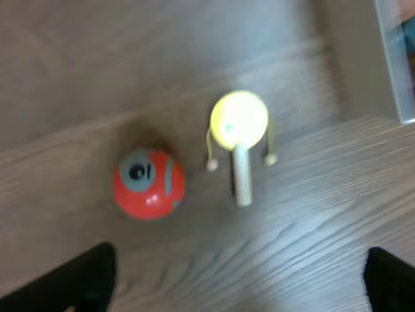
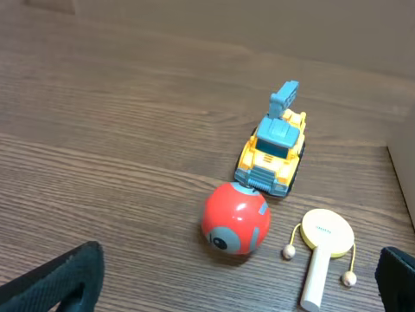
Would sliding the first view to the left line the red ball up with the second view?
no
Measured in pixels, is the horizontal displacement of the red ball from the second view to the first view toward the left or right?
left
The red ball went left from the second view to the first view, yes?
yes
